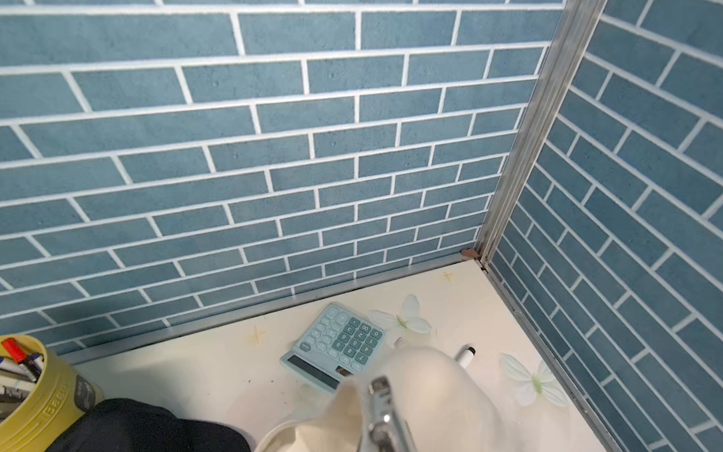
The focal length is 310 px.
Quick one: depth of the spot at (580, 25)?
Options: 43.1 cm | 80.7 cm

43.1 cm

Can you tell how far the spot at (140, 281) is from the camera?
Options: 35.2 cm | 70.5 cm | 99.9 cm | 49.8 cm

49.8 cm

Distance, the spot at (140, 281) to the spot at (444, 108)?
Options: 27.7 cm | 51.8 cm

51.8 cm

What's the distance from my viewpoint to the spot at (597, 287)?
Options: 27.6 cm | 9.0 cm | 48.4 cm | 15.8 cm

48.4 cm

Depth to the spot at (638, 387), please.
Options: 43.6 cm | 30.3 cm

43.6 cm

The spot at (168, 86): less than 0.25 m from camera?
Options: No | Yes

No

